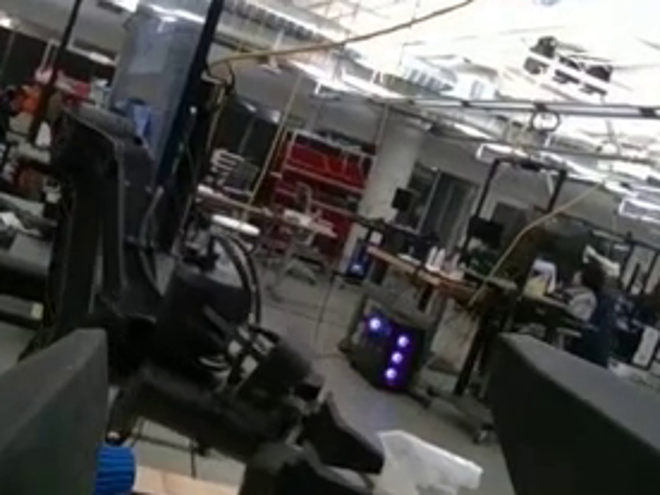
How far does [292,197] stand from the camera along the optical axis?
221.68 inches

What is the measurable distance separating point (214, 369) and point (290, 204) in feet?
16.578

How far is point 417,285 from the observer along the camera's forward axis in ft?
19.072

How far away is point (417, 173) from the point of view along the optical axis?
579.2 cm

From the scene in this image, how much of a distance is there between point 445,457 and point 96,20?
5210 mm

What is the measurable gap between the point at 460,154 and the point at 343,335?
1.571 m

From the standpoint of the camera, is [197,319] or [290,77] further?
[290,77]

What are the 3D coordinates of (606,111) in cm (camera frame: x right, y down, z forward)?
(192.5, -96.6, 576.1)

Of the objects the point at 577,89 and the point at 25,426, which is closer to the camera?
the point at 25,426

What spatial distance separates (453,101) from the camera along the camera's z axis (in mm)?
5738

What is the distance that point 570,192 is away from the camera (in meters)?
5.883

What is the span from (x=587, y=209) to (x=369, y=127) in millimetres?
1676

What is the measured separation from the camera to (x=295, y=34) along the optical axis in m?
5.406

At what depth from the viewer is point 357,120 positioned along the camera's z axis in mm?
5652

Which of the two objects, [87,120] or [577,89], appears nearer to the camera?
[87,120]

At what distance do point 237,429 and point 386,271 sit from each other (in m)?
5.276

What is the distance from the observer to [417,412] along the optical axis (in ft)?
17.256

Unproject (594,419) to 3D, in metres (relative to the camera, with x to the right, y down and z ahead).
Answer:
(0.027, 0.018, 0.085)

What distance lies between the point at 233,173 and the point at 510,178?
2016 millimetres

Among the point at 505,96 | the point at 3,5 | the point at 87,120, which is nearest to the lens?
the point at 87,120

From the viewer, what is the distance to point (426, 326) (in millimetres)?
5542

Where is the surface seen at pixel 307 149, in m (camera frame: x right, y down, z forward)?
(-0.176, -0.705, 5.613)

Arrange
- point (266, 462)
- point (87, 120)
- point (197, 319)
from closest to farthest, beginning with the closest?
point (266, 462)
point (197, 319)
point (87, 120)
